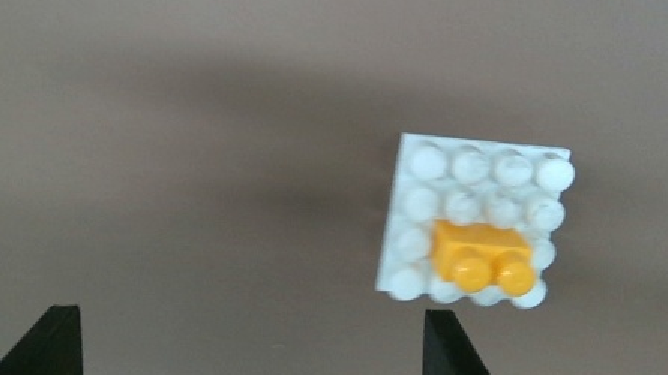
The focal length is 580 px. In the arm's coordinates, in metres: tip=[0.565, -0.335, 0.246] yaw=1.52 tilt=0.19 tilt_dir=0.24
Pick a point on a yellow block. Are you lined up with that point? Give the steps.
Yellow block: pixel (478, 257)
Spot straight below the gripper: (255, 94)
Offset right in the image ≈ 0.148 m
Offset up in the image ≈ -0.108 m
Image right, in the arm's axes = (cos(yaw), sin(yaw)) = (cos(1.52), sin(1.52)) = (0.051, 0.999)
Image up, in the arm's axes = (-sin(yaw), cos(yaw)) = (-0.999, 0.051)
Move = offset right × image right + offset up × image up = 0.148 × (0.051, 0.999) + (-0.108) × (-0.999, 0.051) = (0.115, 0.142) m
New position = tip + move = (0.565, -0.335) + (0.115, 0.142) = (0.680, -0.193) m
Length of the move = √(0.115² + 0.142²) = 0.183 m
Lined up (within 0.02 m)? 0.183 ≥ 0.02, so no
